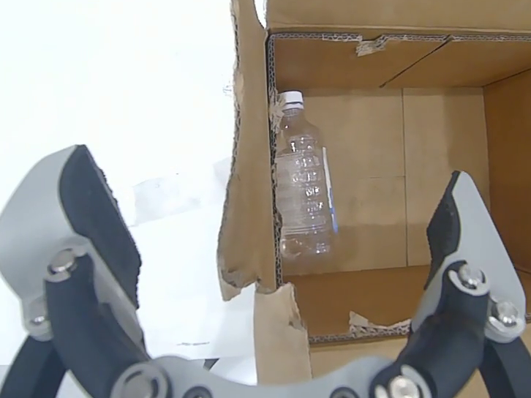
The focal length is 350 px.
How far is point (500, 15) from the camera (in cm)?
26.5
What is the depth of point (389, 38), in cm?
27.8
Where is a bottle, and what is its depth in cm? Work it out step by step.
Location: (304, 190)
Edges: (296, 92), (311, 270)
Apparent size = sqrt((311 - 296)^2 + (270 - 92)^2) = 179 px
True size ≈ 20.6 cm
Depth = focal length * true size / apparent size = 350 * 20.6 / 179 = 40.3 cm
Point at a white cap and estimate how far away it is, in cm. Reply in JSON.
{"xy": [291, 99], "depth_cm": 37.7}
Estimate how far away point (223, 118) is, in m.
0.417
